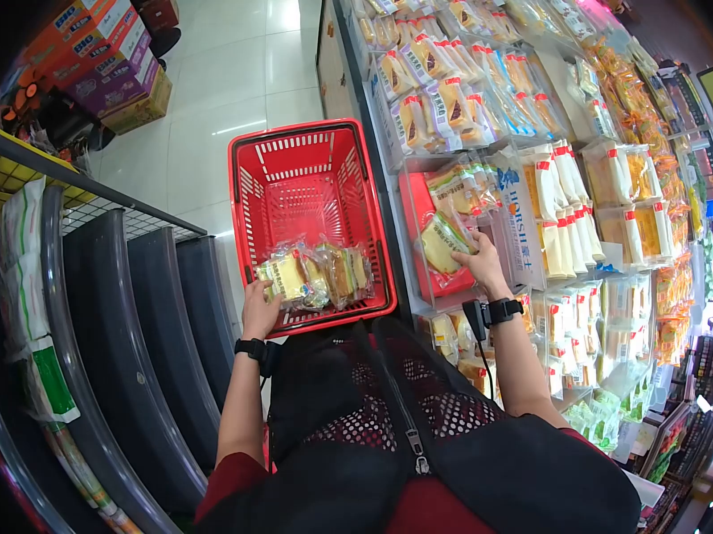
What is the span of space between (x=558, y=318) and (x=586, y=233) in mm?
192

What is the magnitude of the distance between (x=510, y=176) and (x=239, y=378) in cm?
62.1

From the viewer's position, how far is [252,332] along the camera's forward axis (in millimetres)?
451

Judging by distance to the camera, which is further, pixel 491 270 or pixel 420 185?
pixel 420 185

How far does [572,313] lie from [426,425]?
1.489 feet

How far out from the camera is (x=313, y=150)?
695 mm

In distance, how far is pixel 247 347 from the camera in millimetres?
427

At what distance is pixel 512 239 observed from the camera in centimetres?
50.6

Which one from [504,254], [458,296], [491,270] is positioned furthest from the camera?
[458,296]

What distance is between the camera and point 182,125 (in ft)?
4.118

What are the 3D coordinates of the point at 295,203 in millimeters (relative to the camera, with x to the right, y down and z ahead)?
(-196, -201, 845)

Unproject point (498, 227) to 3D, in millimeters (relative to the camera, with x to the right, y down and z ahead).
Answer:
(311, -90, 543)

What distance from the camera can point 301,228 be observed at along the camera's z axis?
83.8cm

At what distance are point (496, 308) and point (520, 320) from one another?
0.044m

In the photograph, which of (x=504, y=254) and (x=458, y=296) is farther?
(x=458, y=296)

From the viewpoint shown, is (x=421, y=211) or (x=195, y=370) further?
(x=195, y=370)

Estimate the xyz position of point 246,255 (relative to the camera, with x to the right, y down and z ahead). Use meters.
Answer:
(-0.244, -0.026, 0.576)

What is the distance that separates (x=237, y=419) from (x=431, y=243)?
1.529 ft

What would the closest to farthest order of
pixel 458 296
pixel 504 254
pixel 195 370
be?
pixel 504 254 → pixel 458 296 → pixel 195 370

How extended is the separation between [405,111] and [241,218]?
424mm

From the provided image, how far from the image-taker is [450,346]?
48.2 cm

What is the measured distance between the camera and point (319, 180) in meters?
0.847

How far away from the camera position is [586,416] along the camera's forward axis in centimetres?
40.5
